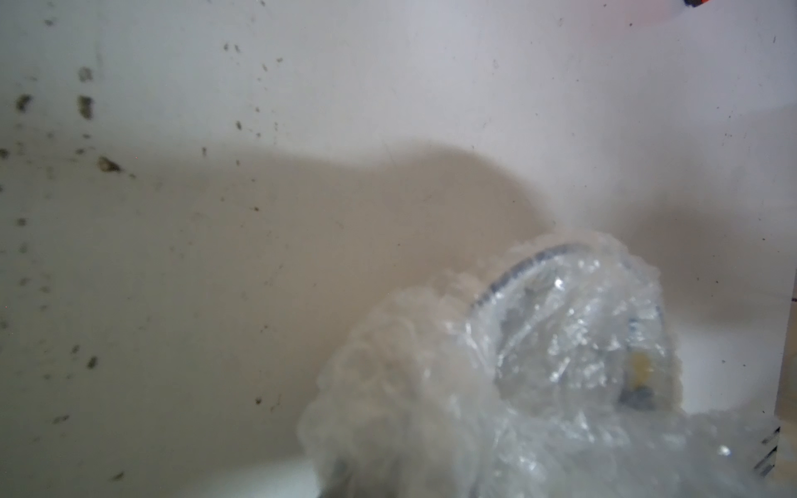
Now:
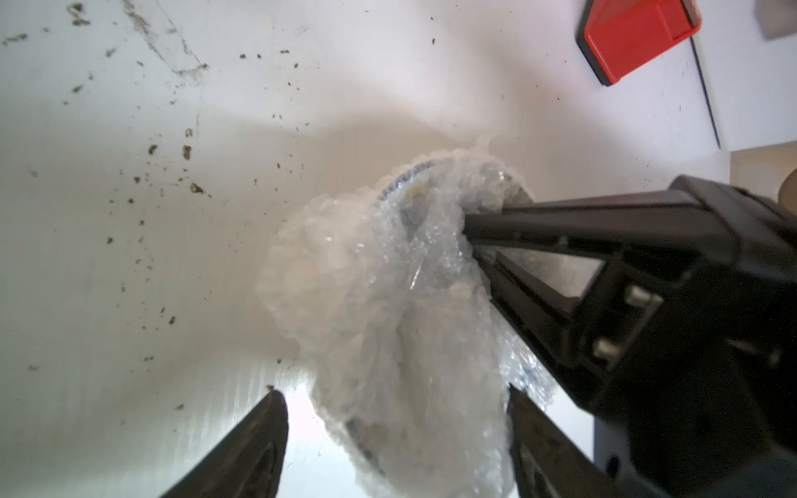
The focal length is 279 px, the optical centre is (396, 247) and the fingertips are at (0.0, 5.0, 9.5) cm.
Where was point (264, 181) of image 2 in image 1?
[217, 150]
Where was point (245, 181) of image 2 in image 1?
[187, 151]
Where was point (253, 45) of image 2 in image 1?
out of view
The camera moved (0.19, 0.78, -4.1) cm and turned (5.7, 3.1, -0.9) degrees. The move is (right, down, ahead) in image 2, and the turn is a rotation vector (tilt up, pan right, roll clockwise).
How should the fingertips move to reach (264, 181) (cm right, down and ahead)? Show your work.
Same point in image 1: (217, 150)
Lens distortion: small
Without the rotation = (217, 150) rotated by (-5.7, -3.1, 0.9) degrees = (202, 174)
Disparity in x = 202 - 264 = -62 px
Pixels from centre = 202 - 396 = -194 px
Depth = (focal length * move right - pixels from centre * move ahead) / disparity = (279 * 0.19 - (-194) * (-4.1)) / (-62) = (53.01 - 795.4) / (-62) = -742.39 / (-62) = 12.0 cm
Right of the camera = (x - centre x) * depth / focal length = (264 - 396) * 12.0 / 279 = -5.7 cm
Down from the camera = (y - centre y) * depth / focal length = (181 - 247) * 12.0 / 279 = -2.8 cm
From the fingertips = (right, down, depth) - fingertips = (-5.7, -2.8, 12.0) - (0.0, 5.0, 9.5) = (-5.7, -7.8, 2.5) cm
Is that point where the fingertips would close? no
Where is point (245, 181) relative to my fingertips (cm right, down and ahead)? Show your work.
Same point in image 1: (187, 151)
Lens distortion: small
Without the rotation = (187, 151) rotated by (-5.7, -3.1, 0.9) degrees = (171, 174)
Disparity in x = 171 - 245 = -74 px
Pixels from centre = 171 - 396 = -225 px
Depth = (focal length * move right - pixels from centre * move ahead) / disparity = (279 * 0.19 - (-225) * (-4.1)) / (-74) = (53.01 - 922.5) / (-74) = -869.49 / (-74) = 11.7 cm
Right of the camera ≈ -6.3 cm
Down from the camera ≈ -2.6 cm
From the fingertips = (right, down, depth) - fingertips = (-6.3, -2.6, 11.7) - (0.0, 5.0, 9.5) = (-6.3, -7.6, 2.2) cm
Is that point where the fingertips would close? no
